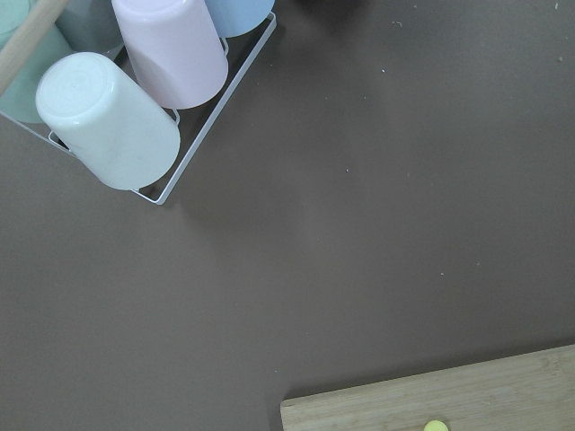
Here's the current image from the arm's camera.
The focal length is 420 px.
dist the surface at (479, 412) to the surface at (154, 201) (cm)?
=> 35.2
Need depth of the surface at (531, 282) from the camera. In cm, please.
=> 39.4
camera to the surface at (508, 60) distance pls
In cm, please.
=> 42.4
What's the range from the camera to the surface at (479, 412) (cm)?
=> 36.3
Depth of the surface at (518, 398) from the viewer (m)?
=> 0.364
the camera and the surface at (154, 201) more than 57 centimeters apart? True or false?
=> false
